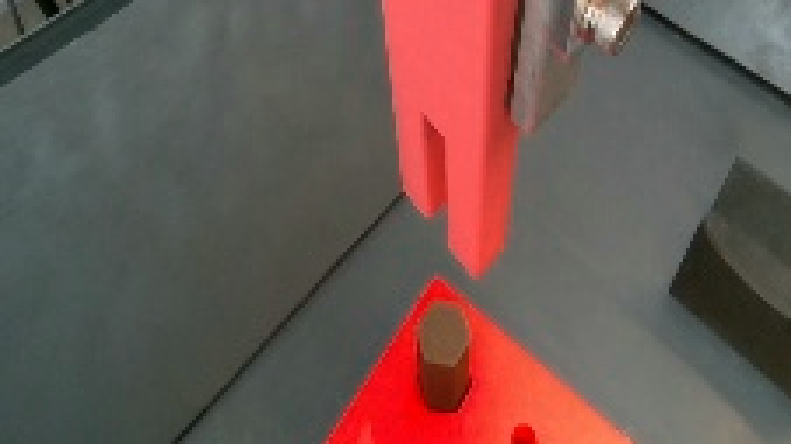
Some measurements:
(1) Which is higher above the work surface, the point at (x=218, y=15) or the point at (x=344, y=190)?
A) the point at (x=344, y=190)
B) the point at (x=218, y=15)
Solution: B
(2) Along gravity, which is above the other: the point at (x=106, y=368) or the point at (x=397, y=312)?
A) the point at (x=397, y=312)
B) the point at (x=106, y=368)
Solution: B
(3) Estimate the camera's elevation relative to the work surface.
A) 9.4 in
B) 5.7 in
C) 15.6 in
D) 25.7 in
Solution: C
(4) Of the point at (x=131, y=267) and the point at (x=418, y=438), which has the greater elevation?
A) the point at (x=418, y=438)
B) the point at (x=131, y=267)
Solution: B
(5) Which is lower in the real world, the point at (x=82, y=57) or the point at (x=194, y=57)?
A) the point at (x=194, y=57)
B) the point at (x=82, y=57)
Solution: A
